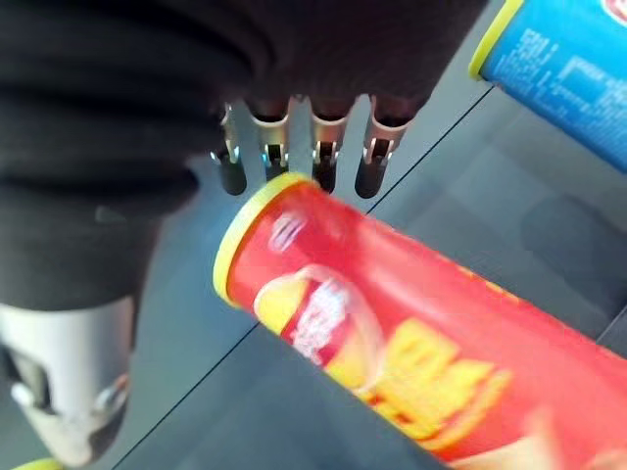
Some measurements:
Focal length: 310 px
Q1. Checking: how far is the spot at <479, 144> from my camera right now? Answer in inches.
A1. ~10.6 inches

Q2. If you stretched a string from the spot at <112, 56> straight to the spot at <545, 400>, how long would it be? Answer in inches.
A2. ~4.7 inches

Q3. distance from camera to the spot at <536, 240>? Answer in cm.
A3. ~25.1 centimetres

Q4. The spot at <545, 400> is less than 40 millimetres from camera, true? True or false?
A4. false

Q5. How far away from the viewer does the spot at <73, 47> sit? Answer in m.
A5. ~0.041 metres

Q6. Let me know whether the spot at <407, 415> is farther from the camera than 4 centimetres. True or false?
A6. true

